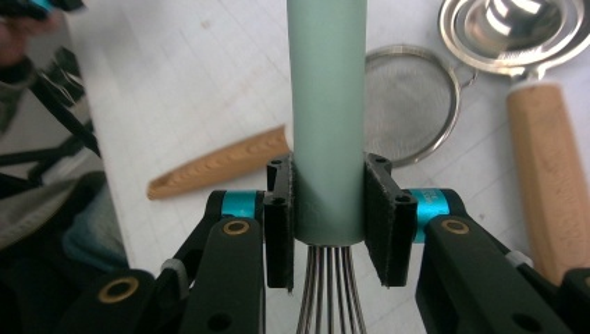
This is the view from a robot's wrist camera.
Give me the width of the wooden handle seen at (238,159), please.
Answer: approx. 0.7 inches
